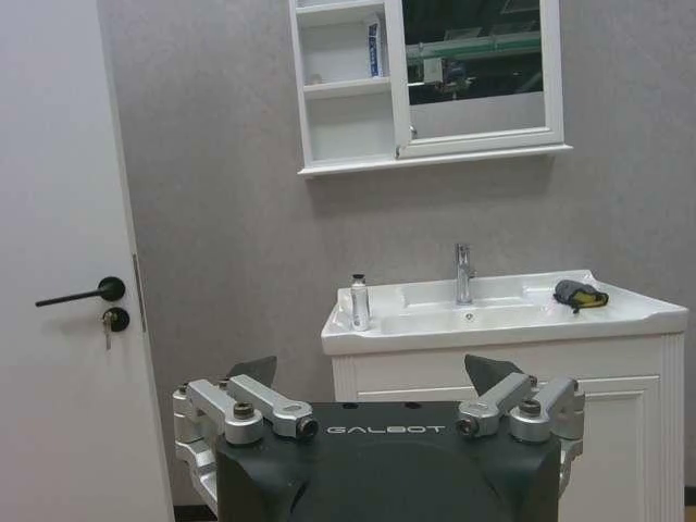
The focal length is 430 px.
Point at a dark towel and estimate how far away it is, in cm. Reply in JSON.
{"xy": [579, 295], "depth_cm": 116.2}
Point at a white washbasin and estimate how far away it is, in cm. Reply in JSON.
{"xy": [511, 315], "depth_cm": 124.7}
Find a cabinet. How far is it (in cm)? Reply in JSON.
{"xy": [349, 108], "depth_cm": 134.8}
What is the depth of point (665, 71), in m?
1.270
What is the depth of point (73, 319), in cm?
90.5
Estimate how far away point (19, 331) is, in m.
0.904
